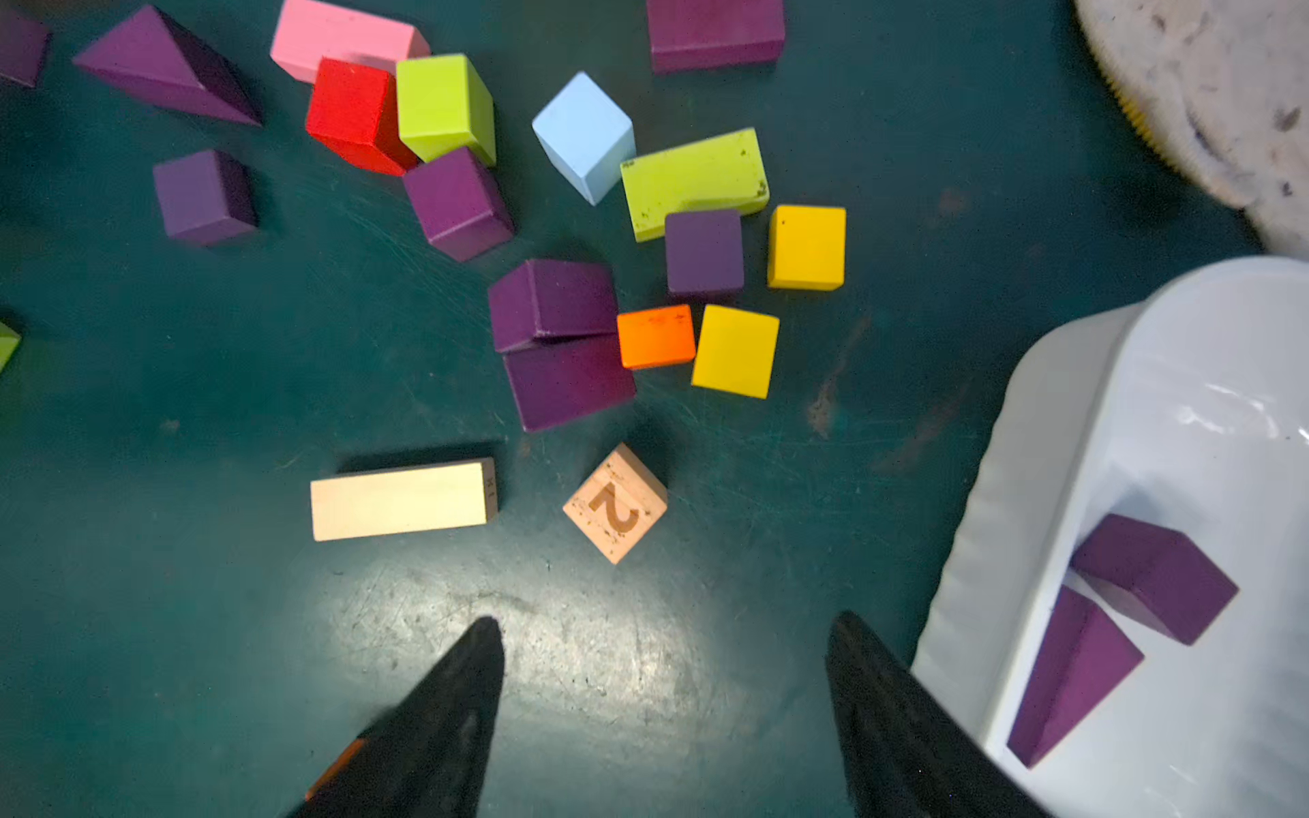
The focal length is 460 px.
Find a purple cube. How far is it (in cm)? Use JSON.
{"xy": [703, 251], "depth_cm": 18.2}
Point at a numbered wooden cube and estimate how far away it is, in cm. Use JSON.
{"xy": [615, 504], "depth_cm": 17.9}
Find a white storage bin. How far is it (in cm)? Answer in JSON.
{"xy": [1026, 440], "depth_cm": 17.2}
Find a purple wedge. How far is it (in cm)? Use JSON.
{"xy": [1072, 672], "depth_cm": 17.0}
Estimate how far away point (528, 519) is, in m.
0.21
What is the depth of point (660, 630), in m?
0.21
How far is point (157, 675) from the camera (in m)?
0.21
